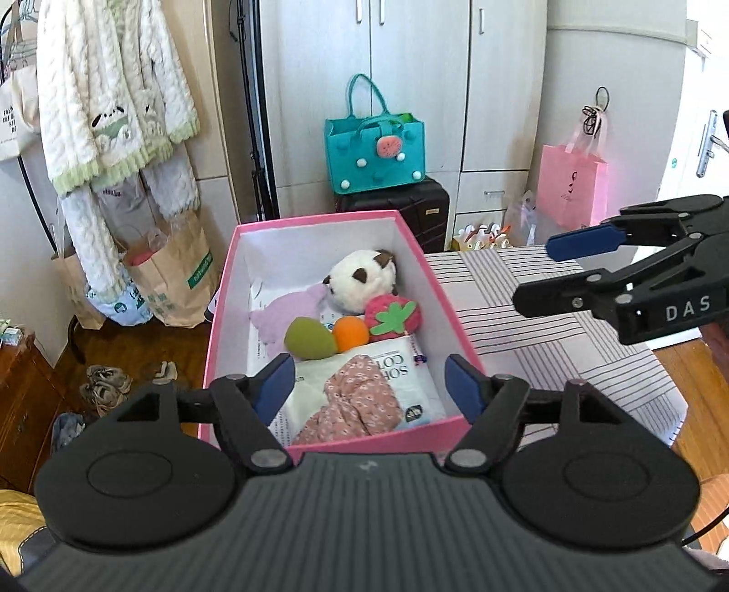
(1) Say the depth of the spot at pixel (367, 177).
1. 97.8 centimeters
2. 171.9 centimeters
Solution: 1. 97.8 centimeters
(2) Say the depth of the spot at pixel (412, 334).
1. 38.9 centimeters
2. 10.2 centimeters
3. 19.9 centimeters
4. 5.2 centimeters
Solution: 1. 38.9 centimeters
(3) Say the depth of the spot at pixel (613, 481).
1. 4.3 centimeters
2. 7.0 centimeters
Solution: 1. 4.3 centimeters
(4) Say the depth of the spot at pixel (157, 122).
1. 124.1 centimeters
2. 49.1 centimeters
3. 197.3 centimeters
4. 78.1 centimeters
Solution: 4. 78.1 centimeters
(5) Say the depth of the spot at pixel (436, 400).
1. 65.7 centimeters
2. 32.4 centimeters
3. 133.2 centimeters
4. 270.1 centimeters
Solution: 2. 32.4 centimeters
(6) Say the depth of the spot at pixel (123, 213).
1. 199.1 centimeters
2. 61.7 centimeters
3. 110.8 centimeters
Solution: 3. 110.8 centimeters
